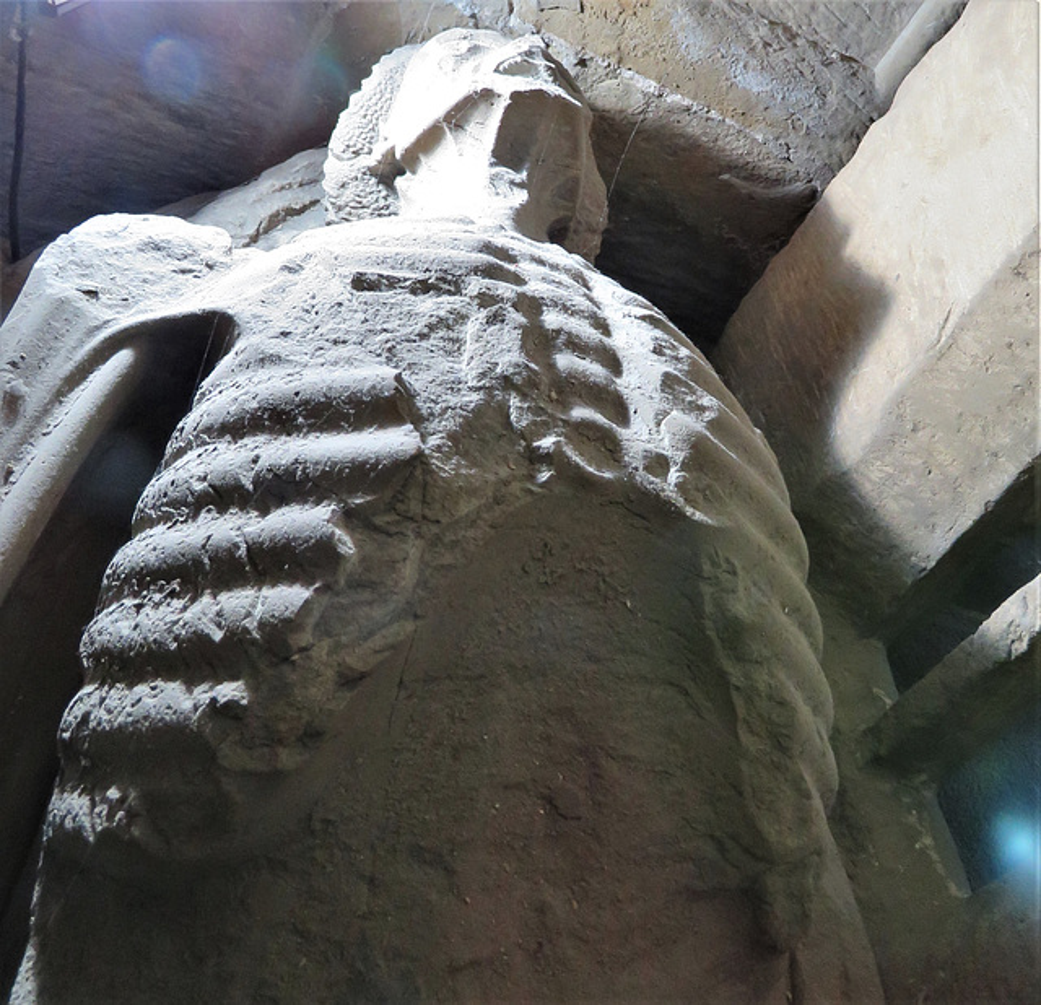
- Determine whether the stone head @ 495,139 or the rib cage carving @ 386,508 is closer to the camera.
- The rib cage carving.
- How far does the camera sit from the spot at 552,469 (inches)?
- 38.4 in.
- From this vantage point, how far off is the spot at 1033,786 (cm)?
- 122.1 cm.
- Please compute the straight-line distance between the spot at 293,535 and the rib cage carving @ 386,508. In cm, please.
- 6.9 cm.
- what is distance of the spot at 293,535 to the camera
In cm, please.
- 89.7 cm.
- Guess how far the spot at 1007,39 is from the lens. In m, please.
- 1.450 m.
